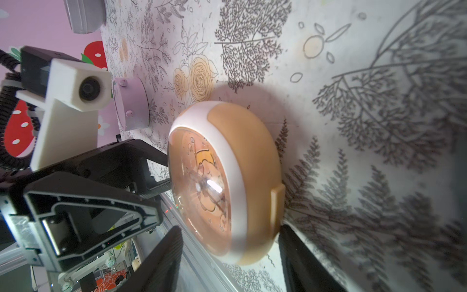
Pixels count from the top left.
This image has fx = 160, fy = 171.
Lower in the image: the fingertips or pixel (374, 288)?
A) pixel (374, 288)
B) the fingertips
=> A
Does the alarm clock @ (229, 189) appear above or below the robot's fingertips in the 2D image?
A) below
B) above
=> B
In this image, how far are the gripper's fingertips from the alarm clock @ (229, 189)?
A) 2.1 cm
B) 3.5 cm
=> B
